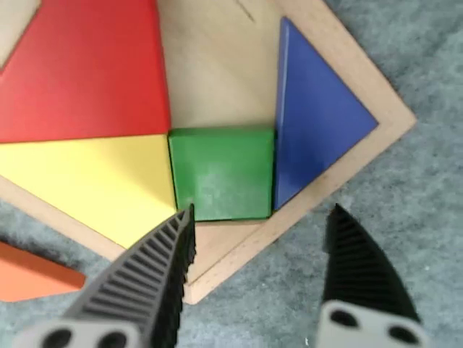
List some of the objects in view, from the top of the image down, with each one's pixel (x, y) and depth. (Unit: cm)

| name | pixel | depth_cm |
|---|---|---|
| wooden puzzle tray | [221, 56] | 10.7 |
| red block | [80, 69] | 10.0 |
| blue triangle block | [319, 119] | 11.3 |
| green square block | [226, 173] | 11.9 |
| yellow triangle block | [121, 188] | 12.1 |
| orange block | [24, 275] | 13.7 |

